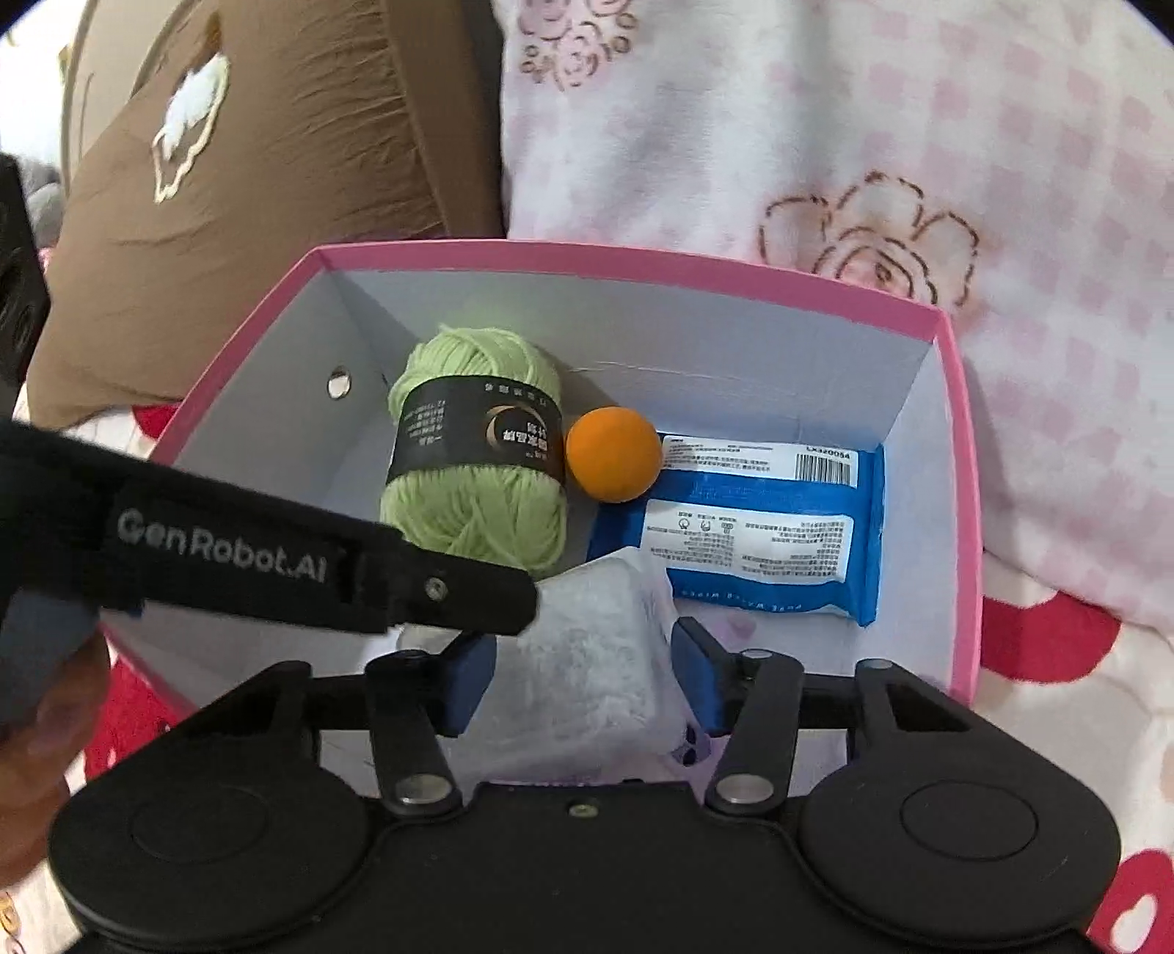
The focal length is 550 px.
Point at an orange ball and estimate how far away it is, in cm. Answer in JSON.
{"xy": [613, 456], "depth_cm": 19.2}
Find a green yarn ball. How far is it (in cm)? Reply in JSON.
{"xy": [478, 456], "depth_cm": 17.5}
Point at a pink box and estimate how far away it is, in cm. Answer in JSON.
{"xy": [588, 254], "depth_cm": 17.0}
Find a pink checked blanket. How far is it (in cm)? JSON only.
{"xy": [881, 147], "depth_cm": 13.2}
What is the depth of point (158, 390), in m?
0.309
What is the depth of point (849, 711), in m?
0.080
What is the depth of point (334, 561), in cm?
7.8
